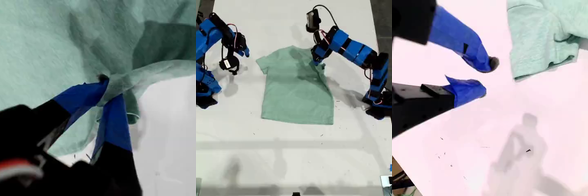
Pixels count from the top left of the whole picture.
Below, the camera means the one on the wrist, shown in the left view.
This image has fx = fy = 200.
(1) What's the distance to point [187, 160] from the camera position, in centimeters? No need to be exact. Digits only.
Solution: 26
(2) What's the distance to point [181, 141] from the camera position, in centimeters? No need to be exact. Digits only.
Solution: 25
(3) What's the distance to point [1, 28] from the camera position, in centimeters? No need to be exact. Digits only.
Solution: 27
